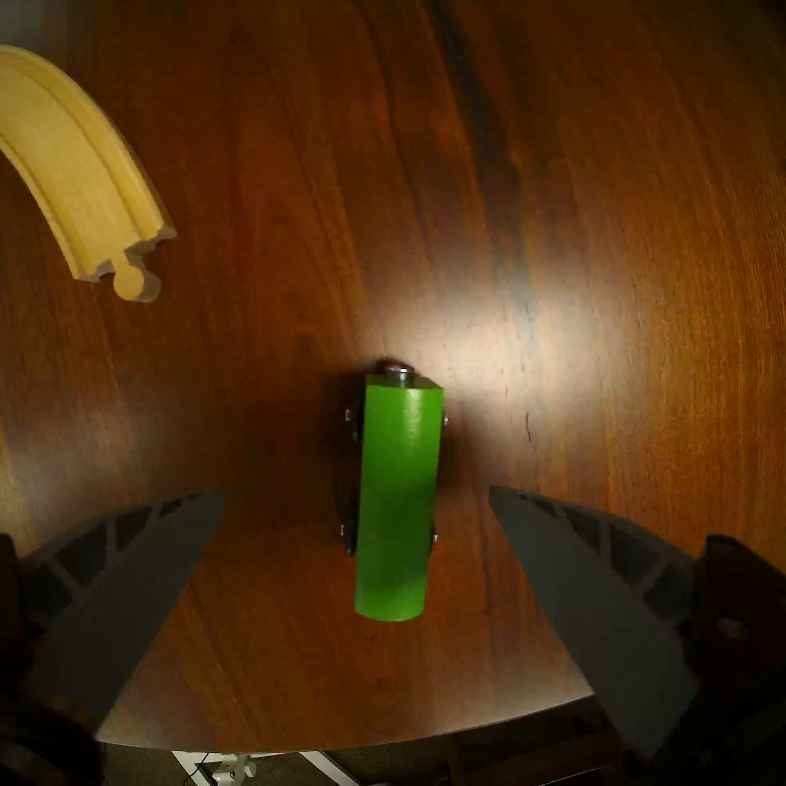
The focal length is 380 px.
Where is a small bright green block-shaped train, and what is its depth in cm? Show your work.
Location: (397, 494)
Endpoints: (379, 620), (399, 362)
Size in pixels = sqrt((399 - 379)**2 + (620 - 362)**2) = 259 px
Physical size ~ 7.8 cm
Depth = focal length * physical size / size in pixels = 380 * 7.8 / 259 = 11.4 cm
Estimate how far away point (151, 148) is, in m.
0.129
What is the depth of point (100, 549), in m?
0.072
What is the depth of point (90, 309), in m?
0.138
